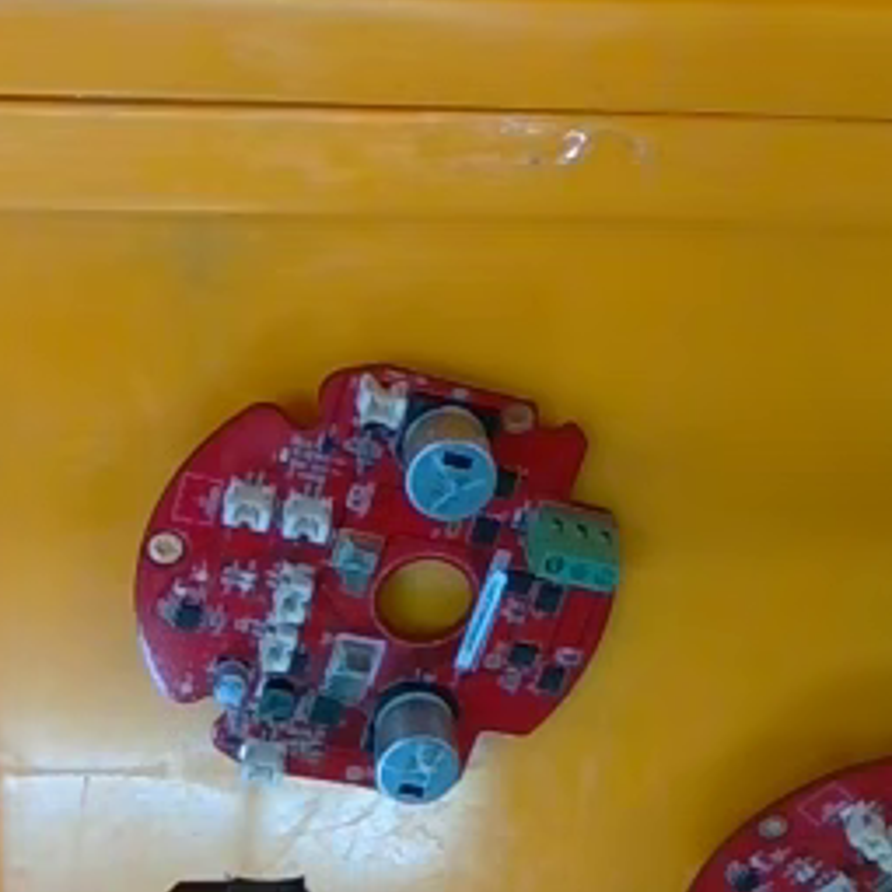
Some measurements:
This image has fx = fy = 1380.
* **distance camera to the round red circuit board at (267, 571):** 10 in
